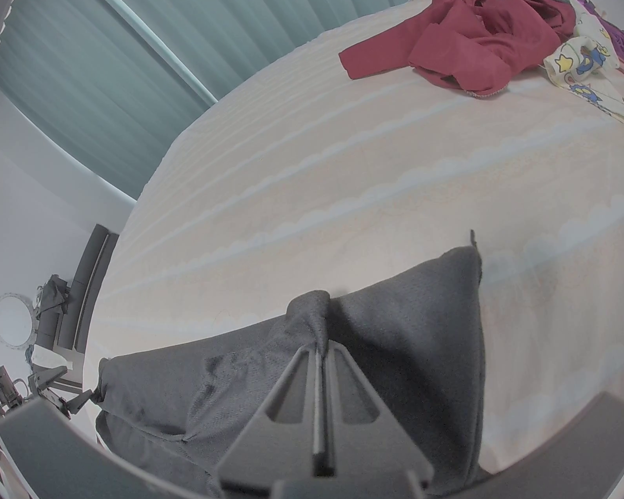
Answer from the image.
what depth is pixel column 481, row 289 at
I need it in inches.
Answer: 3.4 inches.
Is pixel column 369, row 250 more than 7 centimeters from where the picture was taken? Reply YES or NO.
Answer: YES.
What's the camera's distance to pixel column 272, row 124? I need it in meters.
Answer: 0.304 meters.
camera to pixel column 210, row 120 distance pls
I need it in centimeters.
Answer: 67.6 centimeters.
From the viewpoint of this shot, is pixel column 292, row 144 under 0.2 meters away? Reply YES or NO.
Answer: NO.
